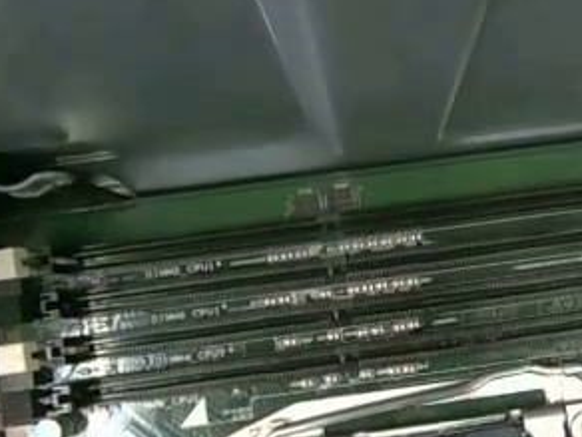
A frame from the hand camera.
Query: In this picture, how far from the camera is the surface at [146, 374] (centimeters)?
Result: The surface at [146, 374] sits about 19.1 centimeters away.
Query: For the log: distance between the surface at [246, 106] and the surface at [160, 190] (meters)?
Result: Estimated: 0.065 meters.
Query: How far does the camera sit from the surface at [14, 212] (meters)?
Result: 0.199 meters.
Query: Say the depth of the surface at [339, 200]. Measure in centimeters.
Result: 19.1 centimeters, roughly.
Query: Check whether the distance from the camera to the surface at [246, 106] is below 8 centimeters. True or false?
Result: false
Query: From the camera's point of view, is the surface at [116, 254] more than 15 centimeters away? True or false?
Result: true
